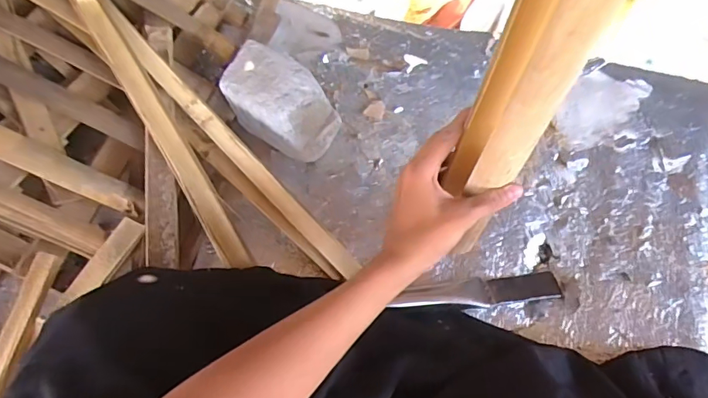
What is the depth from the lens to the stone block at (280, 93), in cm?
63.1
